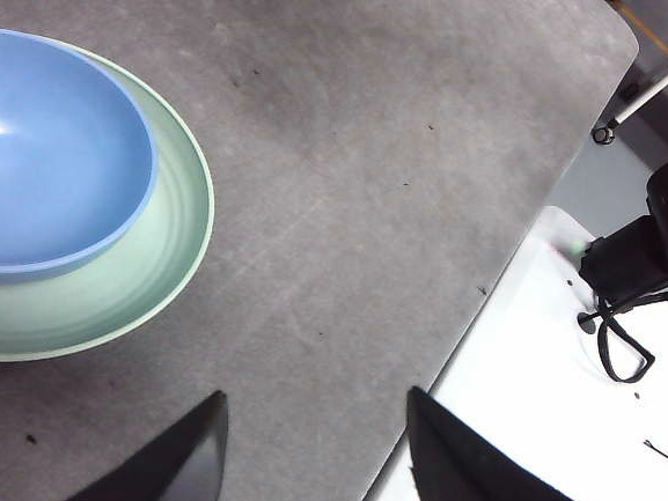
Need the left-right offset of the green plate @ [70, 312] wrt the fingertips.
12.2 cm left
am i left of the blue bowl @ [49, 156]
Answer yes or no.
no
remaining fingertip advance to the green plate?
about 12.9 cm
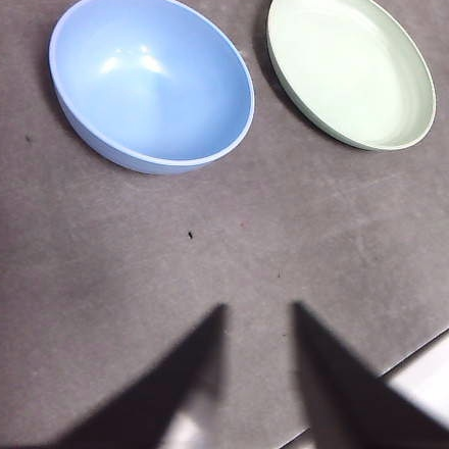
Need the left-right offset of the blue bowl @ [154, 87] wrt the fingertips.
8.3 cm left
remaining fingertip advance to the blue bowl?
about 26.1 cm
